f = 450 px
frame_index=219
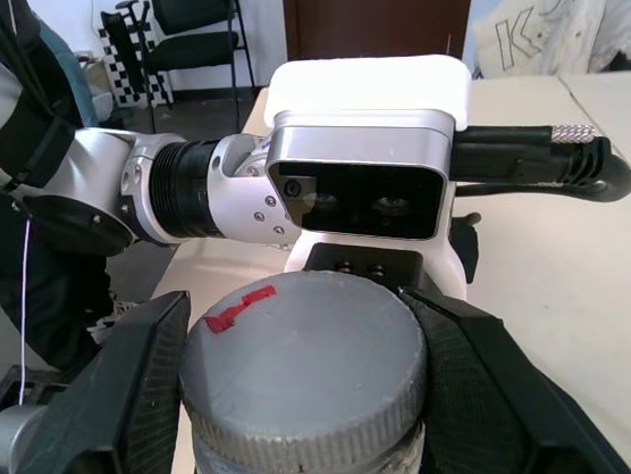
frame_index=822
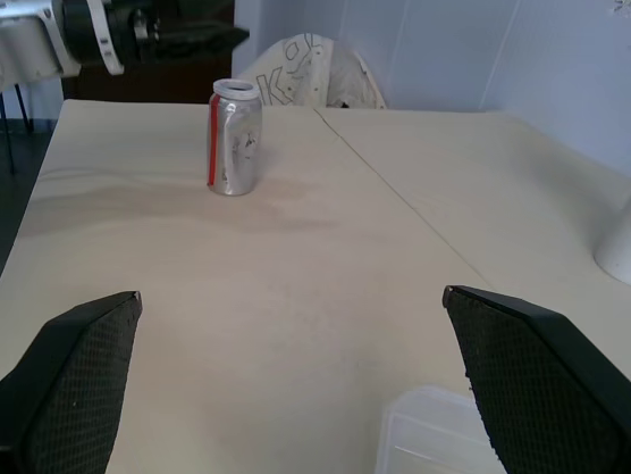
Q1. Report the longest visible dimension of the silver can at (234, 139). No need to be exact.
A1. About 11 centimeters

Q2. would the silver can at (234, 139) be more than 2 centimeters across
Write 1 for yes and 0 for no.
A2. 1

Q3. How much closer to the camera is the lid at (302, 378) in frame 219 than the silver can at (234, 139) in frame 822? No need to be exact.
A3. 35 centimeters

